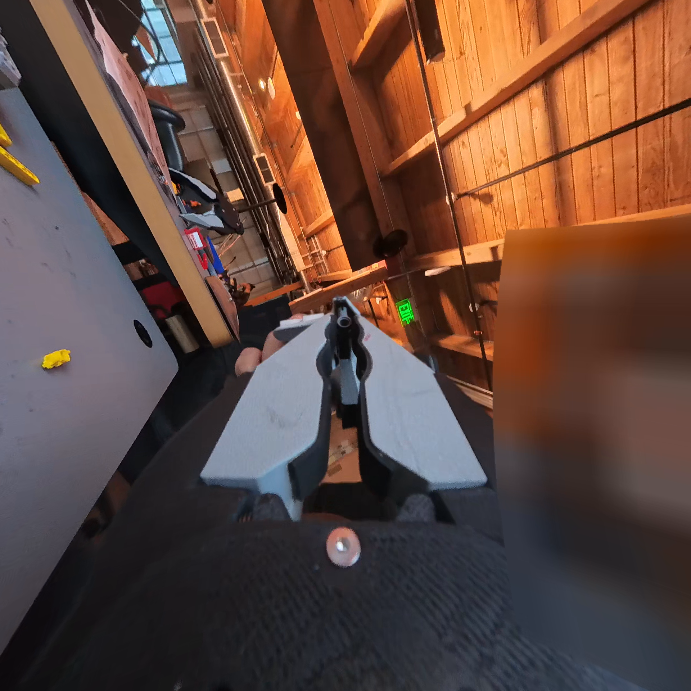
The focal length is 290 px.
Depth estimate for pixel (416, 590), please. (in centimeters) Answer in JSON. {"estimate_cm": 4.5}
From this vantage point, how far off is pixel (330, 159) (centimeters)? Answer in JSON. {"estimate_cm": 367.7}
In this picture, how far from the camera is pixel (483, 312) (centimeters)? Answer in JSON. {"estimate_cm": 364.8}
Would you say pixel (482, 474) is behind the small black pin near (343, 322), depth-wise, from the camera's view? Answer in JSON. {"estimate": false}
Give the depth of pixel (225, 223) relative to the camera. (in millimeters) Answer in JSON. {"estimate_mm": 664}
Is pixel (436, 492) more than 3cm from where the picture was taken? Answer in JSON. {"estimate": true}
